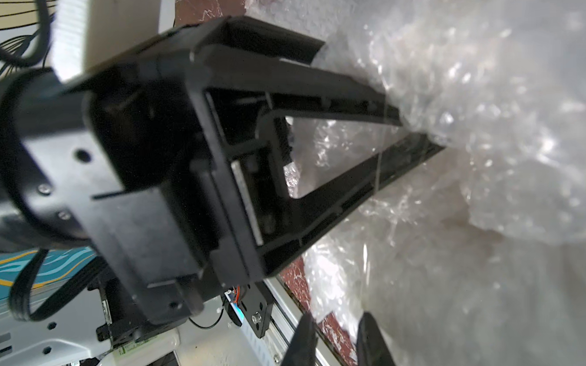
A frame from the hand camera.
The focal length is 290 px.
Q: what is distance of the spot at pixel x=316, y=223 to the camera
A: about 10.9 cm
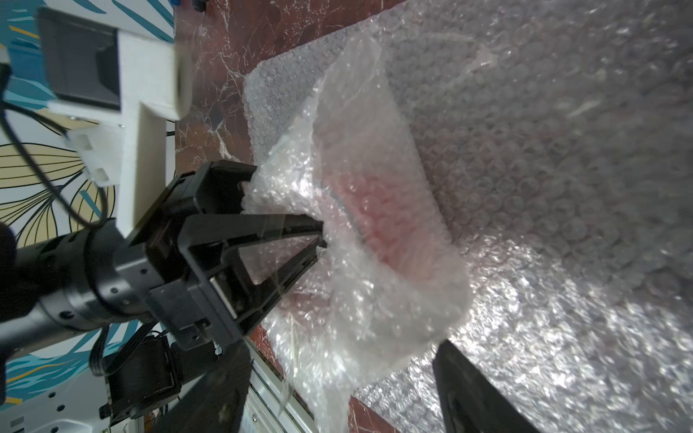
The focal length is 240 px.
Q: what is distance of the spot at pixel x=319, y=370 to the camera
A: about 11.6 cm
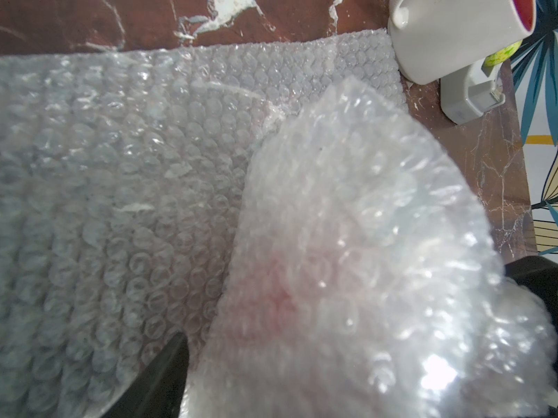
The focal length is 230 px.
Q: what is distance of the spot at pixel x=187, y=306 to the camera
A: about 11.7 cm
